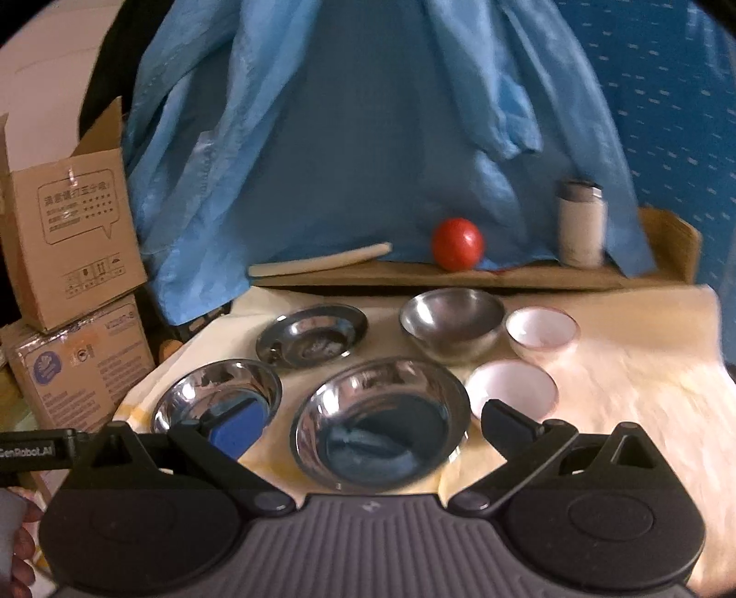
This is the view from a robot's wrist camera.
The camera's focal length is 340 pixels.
What's the camera depth reading for the white stick at pixel (322, 261)?
Answer: 0.518 m
From the camera's point of view, is the deep plate at pixel (382, 421) more than 0.8 m away?
Answer: nope
Would you say the large plate at pixel (216, 396) sits under 0.3 m away from the camera?
Answer: nope
Does the gap between the lens and the white cylinder at pixel (581, 223) exceed 0.16 m?
Answer: yep
Compute the depth of the red tomato at pixel (458, 244) in camera coordinates.
Answer: 0.414 m
